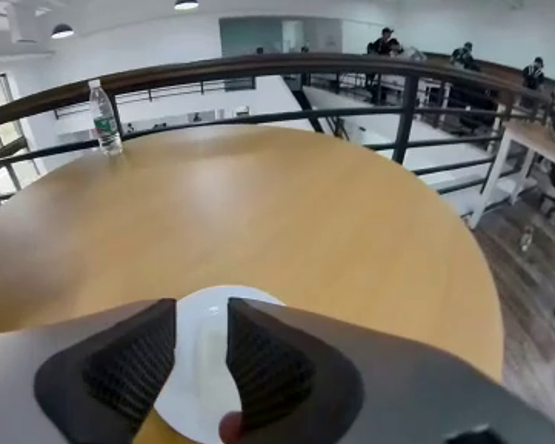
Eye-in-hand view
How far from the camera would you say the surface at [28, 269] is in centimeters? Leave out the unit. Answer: 21.9
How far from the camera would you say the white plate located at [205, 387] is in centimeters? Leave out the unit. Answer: 17.6
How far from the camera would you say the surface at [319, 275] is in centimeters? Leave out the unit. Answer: 29.7
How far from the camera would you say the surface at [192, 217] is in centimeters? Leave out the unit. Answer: 35.9
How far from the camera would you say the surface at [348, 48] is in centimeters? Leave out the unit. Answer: 594.3
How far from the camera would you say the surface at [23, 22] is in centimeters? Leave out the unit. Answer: 122.3
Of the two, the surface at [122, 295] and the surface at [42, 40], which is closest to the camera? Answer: surface at [122, 295]
